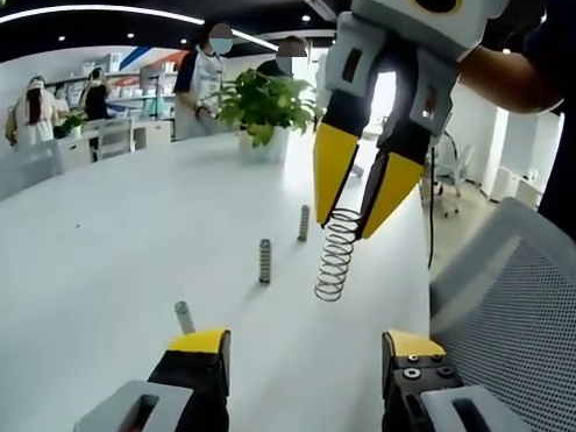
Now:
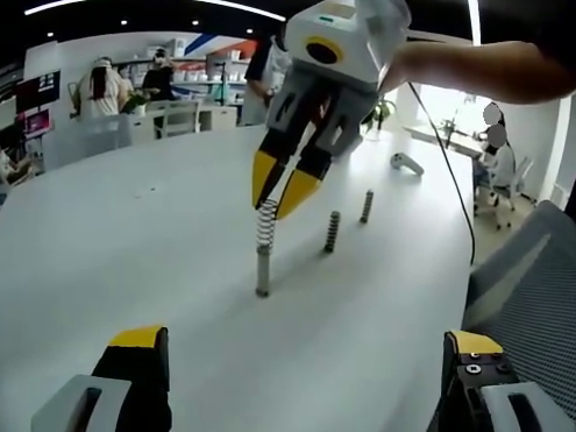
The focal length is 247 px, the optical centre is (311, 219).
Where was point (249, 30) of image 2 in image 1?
[183, 40]
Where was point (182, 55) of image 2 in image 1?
[117, 70]
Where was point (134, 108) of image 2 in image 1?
[70, 131]
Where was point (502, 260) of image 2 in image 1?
[465, 265]
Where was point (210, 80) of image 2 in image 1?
[144, 95]
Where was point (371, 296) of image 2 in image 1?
[321, 334]
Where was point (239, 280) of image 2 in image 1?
[167, 333]
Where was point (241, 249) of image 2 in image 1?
[167, 294]
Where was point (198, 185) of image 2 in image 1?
[122, 216]
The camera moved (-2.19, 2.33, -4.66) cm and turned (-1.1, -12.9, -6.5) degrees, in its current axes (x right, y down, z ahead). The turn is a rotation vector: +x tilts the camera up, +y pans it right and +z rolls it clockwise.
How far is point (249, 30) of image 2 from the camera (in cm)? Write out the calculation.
In image 1: (183, 40)
Lens distortion: too large to triangulate
Depth ≈ 403.5 cm
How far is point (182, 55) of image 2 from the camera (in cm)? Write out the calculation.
In image 1: (117, 70)
Lens distortion: too large to triangulate
Depth ≈ 356.6 cm
